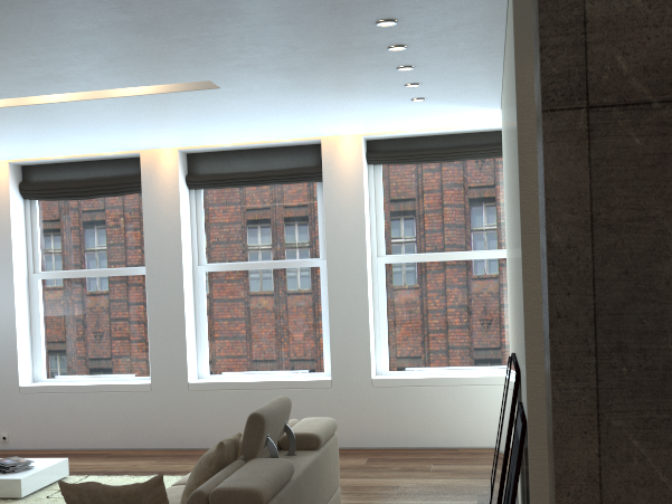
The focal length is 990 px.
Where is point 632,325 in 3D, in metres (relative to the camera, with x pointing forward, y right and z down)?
(2.35, 0.69, 0.17)

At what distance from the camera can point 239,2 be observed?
4806 millimetres

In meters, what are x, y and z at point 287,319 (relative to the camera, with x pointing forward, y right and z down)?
(9.99, -0.49, 0.68)

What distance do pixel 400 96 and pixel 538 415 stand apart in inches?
146

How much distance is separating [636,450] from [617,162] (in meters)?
0.67

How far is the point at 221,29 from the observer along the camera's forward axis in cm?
528

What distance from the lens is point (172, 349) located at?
32.2ft

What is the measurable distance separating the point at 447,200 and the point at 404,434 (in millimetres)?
2307

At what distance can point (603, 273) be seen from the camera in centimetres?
236

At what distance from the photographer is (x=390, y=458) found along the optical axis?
895 centimetres

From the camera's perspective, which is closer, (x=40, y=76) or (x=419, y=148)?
(x=40, y=76)

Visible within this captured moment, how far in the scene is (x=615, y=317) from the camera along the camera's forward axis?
2.36 metres

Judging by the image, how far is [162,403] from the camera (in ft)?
32.2

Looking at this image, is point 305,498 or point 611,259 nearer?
point 611,259

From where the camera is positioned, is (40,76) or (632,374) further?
(40,76)

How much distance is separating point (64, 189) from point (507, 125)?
18.1ft

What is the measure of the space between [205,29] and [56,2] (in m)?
0.89

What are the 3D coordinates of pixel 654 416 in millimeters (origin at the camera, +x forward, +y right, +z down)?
(2337, 737, 383)

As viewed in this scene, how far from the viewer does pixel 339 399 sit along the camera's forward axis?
376 inches

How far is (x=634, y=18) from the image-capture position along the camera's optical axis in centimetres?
236

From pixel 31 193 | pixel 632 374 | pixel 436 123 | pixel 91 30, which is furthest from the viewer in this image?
pixel 31 193

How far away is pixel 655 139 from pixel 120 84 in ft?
15.7

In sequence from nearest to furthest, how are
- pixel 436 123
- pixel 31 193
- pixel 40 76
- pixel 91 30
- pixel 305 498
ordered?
pixel 91 30 → pixel 305 498 → pixel 40 76 → pixel 436 123 → pixel 31 193
